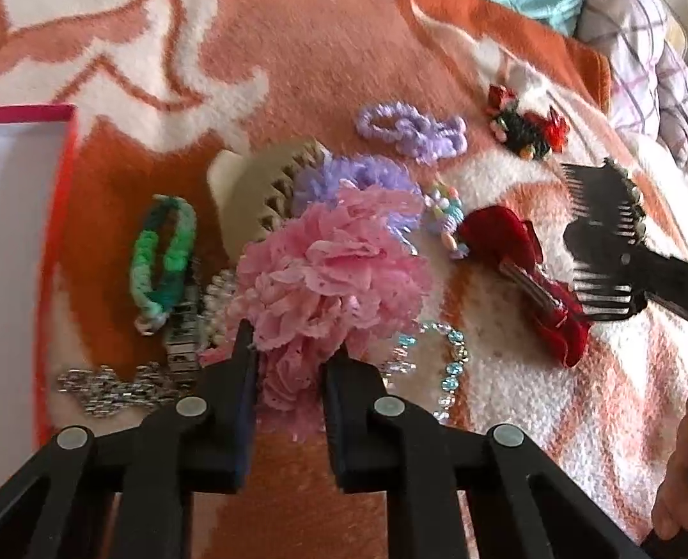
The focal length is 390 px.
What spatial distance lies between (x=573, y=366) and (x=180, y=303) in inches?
10.15

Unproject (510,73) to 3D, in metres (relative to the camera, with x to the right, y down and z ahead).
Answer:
(0.215, -0.243, 0.409)

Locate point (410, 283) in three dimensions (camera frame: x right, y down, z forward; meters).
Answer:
(0.020, 0.001, 0.121)

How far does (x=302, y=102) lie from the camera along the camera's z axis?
1.007 ft

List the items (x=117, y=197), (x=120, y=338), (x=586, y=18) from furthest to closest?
(x=586, y=18) → (x=117, y=197) → (x=120, y=338)

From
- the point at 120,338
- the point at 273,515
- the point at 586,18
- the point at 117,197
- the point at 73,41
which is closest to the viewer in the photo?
the point at 273,515

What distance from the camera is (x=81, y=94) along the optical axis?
0.766ft

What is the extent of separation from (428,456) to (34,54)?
15.34 inches

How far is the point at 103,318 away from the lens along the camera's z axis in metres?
0.188

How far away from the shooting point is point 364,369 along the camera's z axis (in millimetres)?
97

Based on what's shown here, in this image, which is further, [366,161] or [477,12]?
[477,12]

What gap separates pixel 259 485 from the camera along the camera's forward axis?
0.169 metres

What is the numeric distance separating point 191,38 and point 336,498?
0.384m

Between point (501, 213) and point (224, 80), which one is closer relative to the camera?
point (501, 213)

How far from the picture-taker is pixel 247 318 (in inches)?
4.16

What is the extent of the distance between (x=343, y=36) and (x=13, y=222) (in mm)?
349

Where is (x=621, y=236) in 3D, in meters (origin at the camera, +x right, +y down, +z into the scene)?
(0.140, -0.016, 0.161)

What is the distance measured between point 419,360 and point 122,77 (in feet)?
1.016

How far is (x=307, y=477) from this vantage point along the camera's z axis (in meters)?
0.171

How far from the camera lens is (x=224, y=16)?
12.61 inches

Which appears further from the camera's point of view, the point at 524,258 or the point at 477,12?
the point at 477,12

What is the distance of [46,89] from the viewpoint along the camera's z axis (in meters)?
0.220
